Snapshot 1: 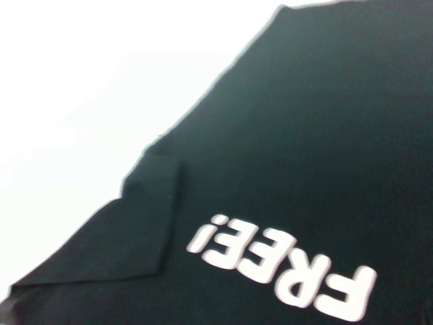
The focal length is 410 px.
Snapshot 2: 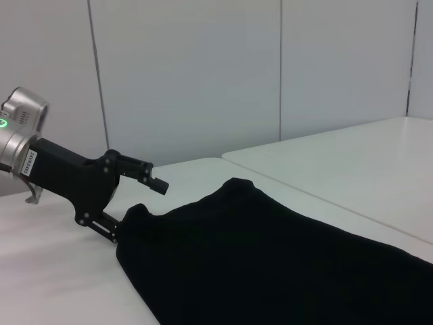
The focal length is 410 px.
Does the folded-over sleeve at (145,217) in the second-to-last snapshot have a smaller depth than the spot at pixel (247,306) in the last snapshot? No.
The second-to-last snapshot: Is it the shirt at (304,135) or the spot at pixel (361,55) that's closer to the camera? The shirt at (304,135).
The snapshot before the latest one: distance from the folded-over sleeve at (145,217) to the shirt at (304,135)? Roughly 7.9 inches.
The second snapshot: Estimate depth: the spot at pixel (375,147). Roughly 32.5 inches.
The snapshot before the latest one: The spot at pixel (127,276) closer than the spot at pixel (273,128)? Yes.
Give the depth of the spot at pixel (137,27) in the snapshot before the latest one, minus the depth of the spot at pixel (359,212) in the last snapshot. 13.4 inches.
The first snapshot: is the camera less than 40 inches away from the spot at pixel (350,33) Yes.
